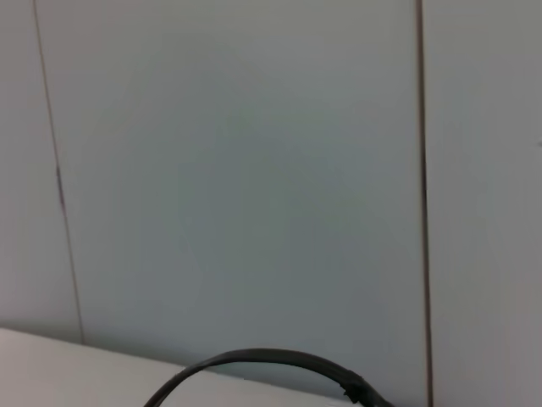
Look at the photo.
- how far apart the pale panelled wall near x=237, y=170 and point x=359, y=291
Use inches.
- roughly 5.9 in
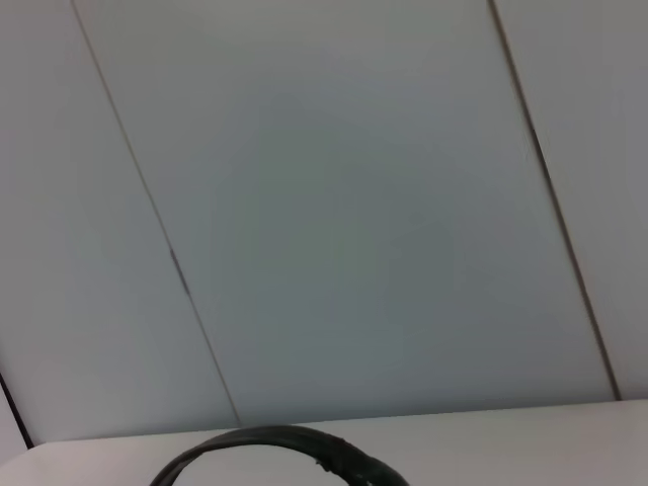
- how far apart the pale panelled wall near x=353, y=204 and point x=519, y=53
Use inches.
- roughly 7.0 in
